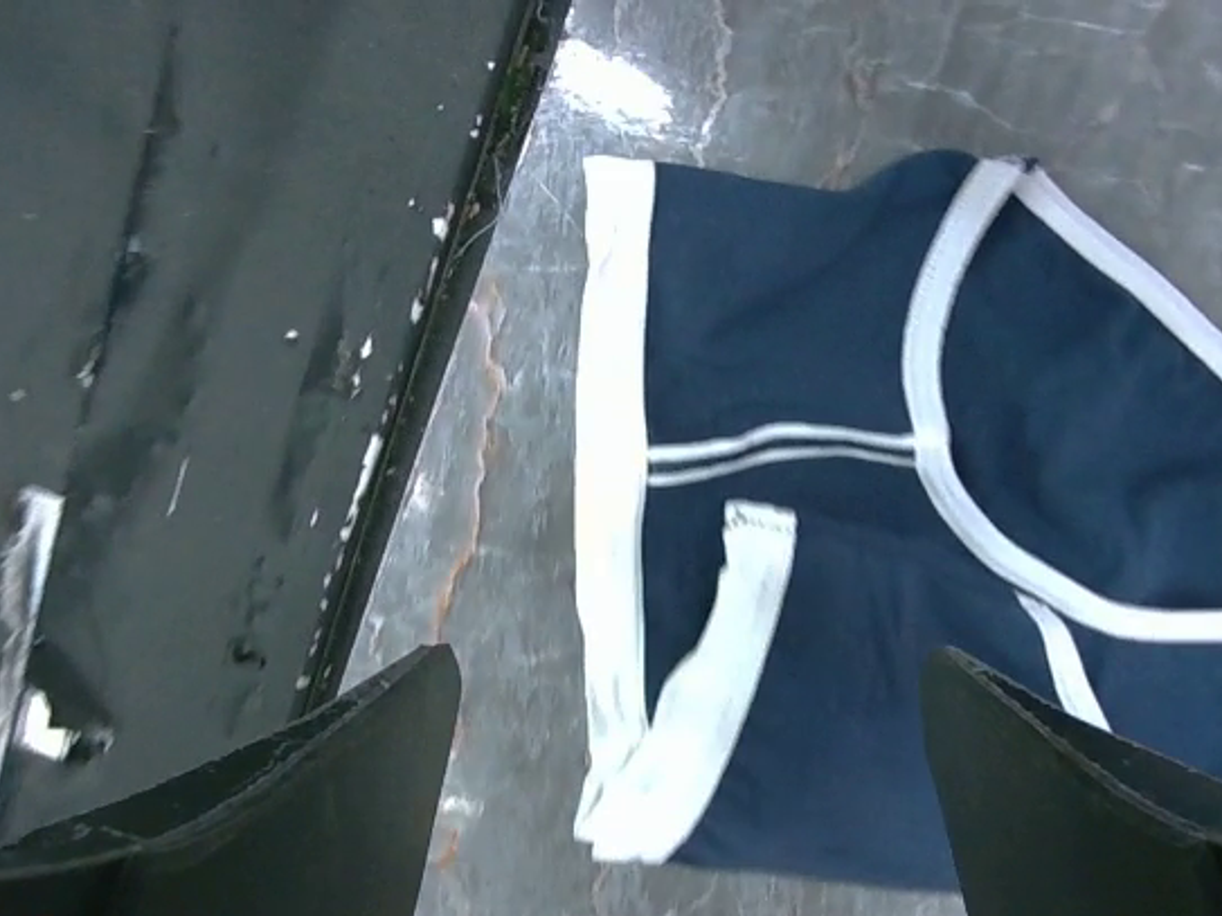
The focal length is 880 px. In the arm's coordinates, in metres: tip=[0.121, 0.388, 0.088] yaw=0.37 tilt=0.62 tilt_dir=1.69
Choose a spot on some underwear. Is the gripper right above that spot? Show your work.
Underwear: at (899, 417)
Spot straight below the gripper: (640, 554)
Gap right in the picture ≈ 0.063 m
Gap up in the picture ≈ 0.031 m
Picture right, in the arm's axes = (cos(yaw), sin(yaw)) = (cos(0.37), sin(0.37)) = (0.932, 0.362)
Picture up, in the arm's axes = (-sin(yaw), cos(yaw)) = (-0.362, 0.932)
Move = gap right × picture right + gap up × picture up = 0.063 × (0.932, 0.362) + 0.031 × (-0.362, 0.932) = (0.047, 0.052) m
Goal = tip + move = (0.121, 0.388) + (0.047, 0.052) = (0.168, 0.440) m
Distance to move = √(0.047² + 0.052²) = 0.070 m
Lined up (within 0.02 m)? 0.070 ≥ 0.02, so no
